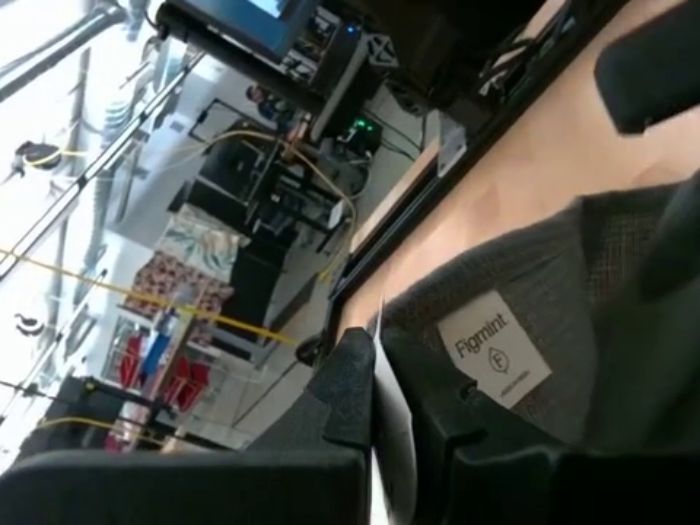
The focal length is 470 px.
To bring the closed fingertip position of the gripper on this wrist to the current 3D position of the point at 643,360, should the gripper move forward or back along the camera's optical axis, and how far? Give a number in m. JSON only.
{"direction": "forward", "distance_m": 0.119}

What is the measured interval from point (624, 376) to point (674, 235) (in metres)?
0.073

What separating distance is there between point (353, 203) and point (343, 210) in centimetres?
14.0

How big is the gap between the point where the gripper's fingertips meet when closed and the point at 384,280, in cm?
56.1

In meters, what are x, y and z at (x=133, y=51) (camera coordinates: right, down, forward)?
(-2.007, -1.951, 4.328)

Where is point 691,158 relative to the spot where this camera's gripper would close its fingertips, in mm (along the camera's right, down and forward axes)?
(199, -84, 179)

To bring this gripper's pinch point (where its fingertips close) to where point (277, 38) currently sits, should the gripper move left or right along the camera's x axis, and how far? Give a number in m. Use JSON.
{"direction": "left", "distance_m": 0.153}

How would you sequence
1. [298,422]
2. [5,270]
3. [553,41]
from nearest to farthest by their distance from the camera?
[298,422], [553,41], [5,270]

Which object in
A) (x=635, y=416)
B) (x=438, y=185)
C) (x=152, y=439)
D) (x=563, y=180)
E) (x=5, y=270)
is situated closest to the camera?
(x=635, y=416)

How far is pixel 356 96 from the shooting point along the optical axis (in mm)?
1001

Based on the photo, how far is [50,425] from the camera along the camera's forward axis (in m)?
2.717

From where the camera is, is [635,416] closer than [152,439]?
Yes

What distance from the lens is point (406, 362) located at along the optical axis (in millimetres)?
85

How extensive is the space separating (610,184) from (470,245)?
0.167 m

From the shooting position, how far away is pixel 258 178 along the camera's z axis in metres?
4.847

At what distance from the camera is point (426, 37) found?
1.624 ft

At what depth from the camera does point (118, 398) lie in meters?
2.906

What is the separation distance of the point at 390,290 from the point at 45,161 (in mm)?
4233

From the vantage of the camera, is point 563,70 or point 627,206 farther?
point 563,70

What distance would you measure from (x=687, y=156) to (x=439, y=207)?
0.332 metres

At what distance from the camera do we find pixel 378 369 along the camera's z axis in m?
0.082

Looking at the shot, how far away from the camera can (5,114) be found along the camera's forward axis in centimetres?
347.1

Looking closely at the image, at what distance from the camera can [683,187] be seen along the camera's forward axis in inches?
9.11

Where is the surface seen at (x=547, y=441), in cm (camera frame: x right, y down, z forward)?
(2.5, 2.3, 6.0)

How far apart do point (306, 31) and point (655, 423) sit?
41.53 inches

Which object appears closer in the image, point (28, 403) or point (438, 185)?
point (438, 185)

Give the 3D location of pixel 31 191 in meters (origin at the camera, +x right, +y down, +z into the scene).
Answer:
(-2.605, -0.578, 3.788)
